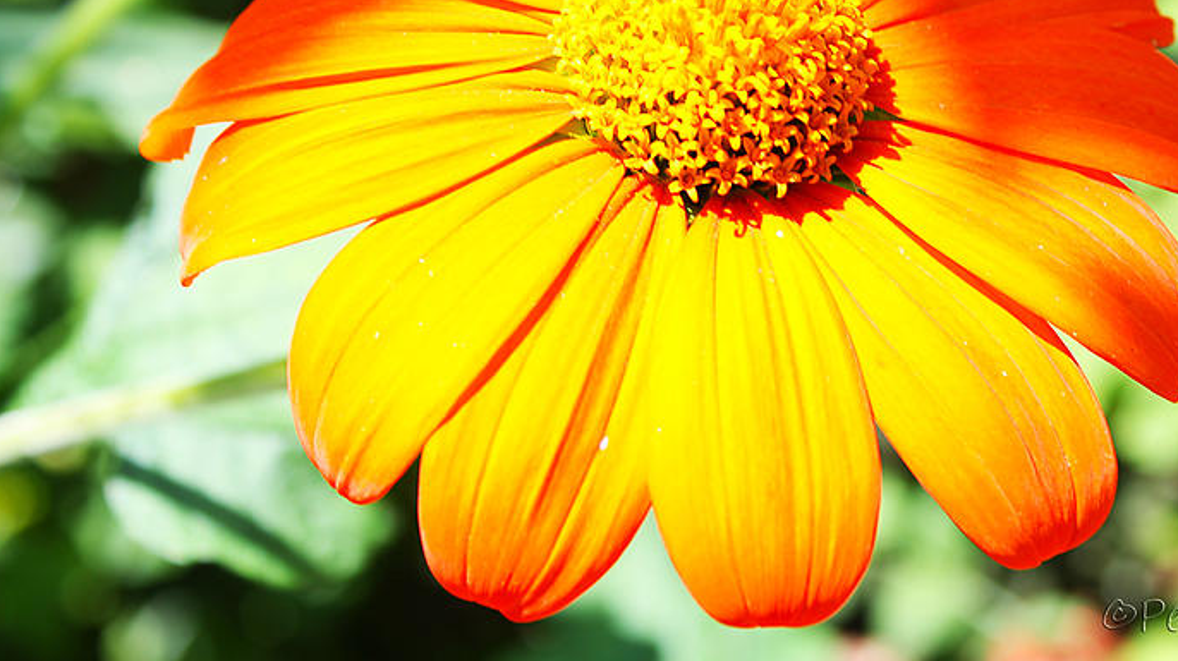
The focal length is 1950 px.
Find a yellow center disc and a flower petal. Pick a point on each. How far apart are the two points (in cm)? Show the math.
Yellow center disc: pixel (718, 48), depth ≈ 13.1 cm
Flower petal: pixel (553, 436), depth ≈ 11.8 cm
Offset across the image ≈ 2.6 cm
Depth offset = 13.1 - 11.8 = 1.3 cm
Distance = √(offset across the image² + depth offset²) = √(2.6² + 1.3²) = 2.9 cm
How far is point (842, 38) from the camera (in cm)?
13.4
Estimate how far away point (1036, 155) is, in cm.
13.1
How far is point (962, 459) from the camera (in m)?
0.120
